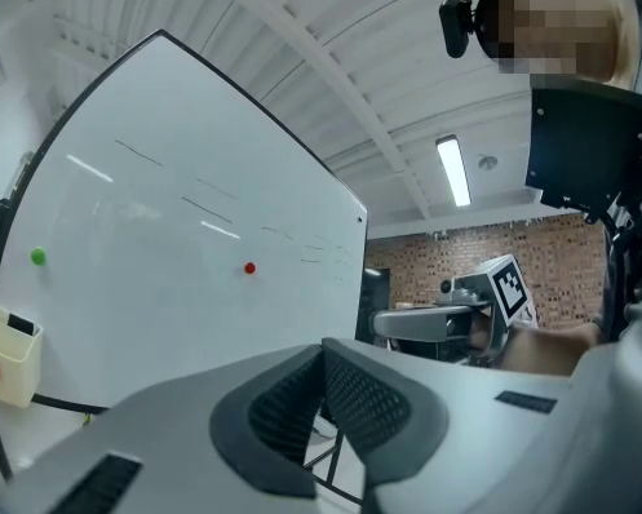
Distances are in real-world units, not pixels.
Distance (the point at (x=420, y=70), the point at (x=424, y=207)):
2.22 metres
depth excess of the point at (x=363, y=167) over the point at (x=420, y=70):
1.51 metres
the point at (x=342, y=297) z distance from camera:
0.94 metres
